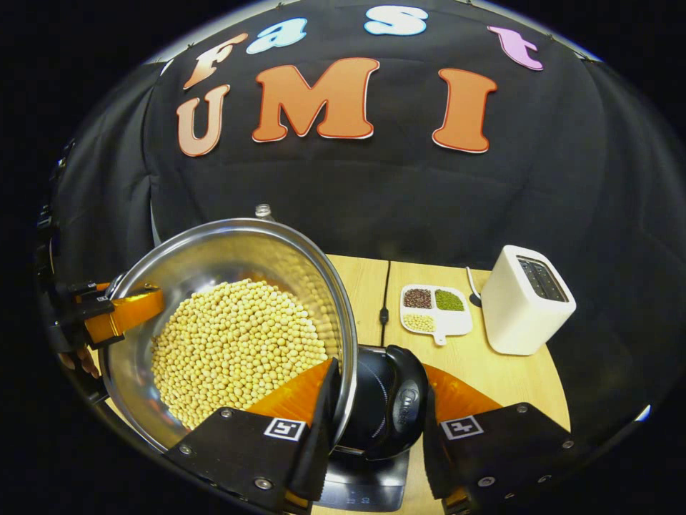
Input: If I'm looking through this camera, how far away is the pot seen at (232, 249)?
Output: about 22.3 centimeters
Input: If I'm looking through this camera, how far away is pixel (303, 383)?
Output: about 10.3 centimeters
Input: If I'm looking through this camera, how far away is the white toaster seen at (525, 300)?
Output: about 28.7 centimeters
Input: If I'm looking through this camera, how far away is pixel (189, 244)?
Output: about 21.0 centimeters
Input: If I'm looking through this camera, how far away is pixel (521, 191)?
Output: about 53.5 centimeters
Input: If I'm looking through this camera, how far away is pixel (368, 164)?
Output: about 60.1 centimeters
